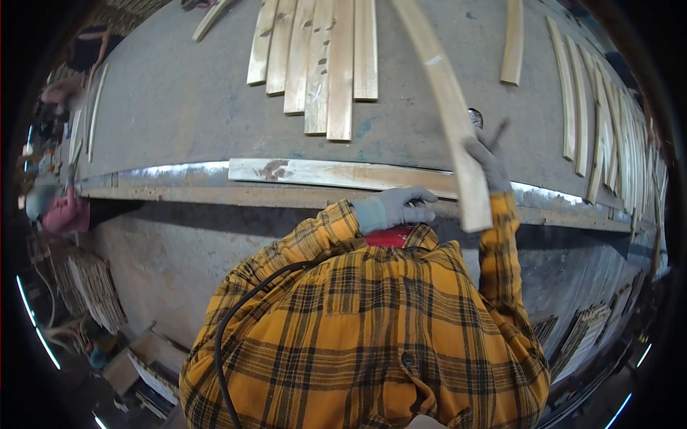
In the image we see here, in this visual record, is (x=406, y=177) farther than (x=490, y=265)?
Yes

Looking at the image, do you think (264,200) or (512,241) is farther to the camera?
(264,200)

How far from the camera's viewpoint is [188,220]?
1410 millimetres

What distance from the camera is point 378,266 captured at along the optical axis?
0.216 m

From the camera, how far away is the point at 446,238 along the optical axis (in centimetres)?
133.0

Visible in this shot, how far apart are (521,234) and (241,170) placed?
1594 mm

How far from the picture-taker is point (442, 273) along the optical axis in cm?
21.6

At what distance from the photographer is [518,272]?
29.1cm

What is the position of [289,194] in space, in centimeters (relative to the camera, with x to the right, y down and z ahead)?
(-12.4, -4.5, 47.1)

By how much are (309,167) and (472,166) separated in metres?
0.309

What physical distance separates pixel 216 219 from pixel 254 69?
4.107ft

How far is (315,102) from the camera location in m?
0.417

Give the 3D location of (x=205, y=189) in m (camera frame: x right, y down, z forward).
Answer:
(-0.374, -0.069, 0.496)

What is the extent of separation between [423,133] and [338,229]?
28.8 cm

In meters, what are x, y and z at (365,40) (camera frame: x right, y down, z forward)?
(0.044, -0.394, 0.376)

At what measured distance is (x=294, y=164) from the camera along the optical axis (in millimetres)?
443

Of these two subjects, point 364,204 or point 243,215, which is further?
point 243,215

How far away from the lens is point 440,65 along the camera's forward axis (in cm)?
28.6

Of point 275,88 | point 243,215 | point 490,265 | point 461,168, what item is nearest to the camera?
point 461,168

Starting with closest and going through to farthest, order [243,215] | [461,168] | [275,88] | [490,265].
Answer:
[461,168], [490,265], [275,88], [243,215]

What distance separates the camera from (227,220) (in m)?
1.355

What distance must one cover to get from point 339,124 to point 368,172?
0.114 meters

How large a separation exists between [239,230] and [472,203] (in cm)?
143.9
